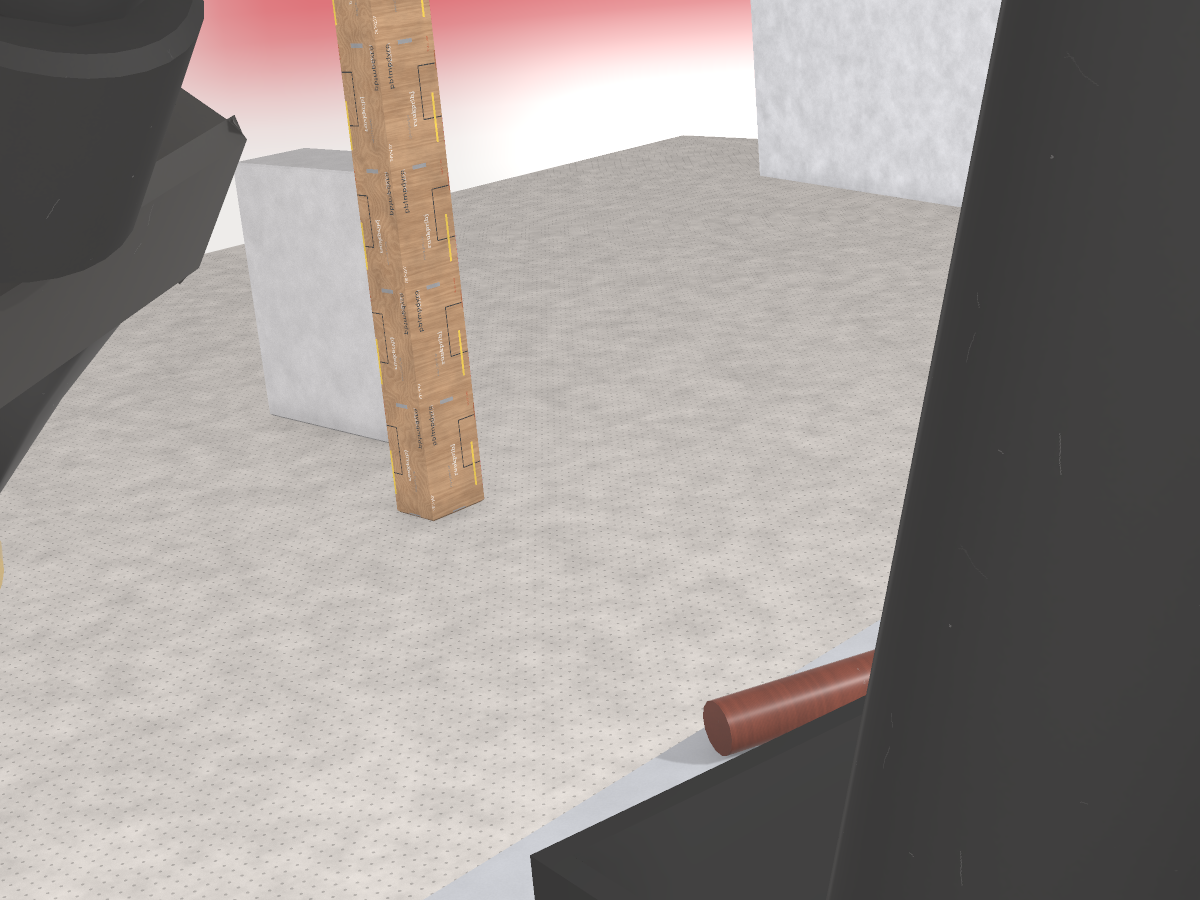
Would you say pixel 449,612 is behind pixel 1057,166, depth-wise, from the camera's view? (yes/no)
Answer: yes
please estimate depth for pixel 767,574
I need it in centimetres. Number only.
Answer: 248.8
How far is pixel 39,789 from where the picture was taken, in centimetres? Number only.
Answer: 205.2
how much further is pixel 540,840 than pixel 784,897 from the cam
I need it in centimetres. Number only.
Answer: 18.0
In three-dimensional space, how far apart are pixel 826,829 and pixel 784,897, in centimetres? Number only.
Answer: 2.4
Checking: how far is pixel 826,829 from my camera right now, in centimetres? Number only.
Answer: 52.2
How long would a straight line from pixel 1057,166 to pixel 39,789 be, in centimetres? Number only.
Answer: 206.8
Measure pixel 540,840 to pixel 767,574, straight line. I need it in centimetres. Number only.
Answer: 181.1
